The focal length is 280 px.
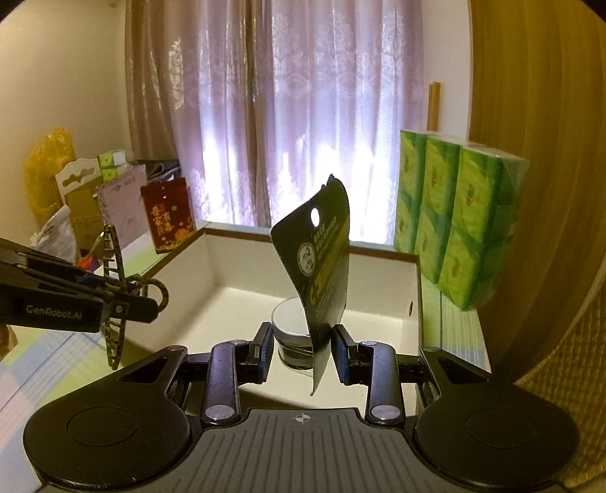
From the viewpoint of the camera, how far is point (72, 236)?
94.1 centimetres

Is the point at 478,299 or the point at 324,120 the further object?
the point at 324,120

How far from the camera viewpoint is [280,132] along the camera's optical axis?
4.435 ft

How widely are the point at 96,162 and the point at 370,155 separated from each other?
152.6 centimetres

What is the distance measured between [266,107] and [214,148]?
0.396 m

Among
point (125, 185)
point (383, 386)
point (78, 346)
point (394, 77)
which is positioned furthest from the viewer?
point (125, 185)

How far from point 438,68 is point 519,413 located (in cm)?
100.1

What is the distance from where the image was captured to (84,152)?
1333mm

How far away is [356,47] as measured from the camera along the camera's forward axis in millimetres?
1036

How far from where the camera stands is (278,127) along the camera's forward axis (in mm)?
1335

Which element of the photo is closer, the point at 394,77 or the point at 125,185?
the point at 394,77

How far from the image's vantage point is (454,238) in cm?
41.9

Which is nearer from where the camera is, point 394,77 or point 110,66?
point 394,77

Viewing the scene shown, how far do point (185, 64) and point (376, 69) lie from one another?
1.076 meters

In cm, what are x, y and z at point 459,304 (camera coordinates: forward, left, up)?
(43.0, -26.7, -7.3)

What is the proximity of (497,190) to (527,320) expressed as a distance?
0.530 m

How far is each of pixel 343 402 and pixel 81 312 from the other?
0.953ft

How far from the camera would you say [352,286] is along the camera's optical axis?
1.358 feet

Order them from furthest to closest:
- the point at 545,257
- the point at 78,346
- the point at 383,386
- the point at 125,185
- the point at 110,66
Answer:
the point at 110,66 → the point at 125,185 → the point at 545,257 → the point at 78,346 → the point at 383,386

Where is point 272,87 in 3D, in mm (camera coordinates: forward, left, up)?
(1217, 154, 868)

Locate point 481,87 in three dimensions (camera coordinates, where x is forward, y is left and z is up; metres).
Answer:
(0.385, -0.342, 0.334)

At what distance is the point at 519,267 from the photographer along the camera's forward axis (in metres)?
0.541

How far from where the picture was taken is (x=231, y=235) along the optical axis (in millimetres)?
437
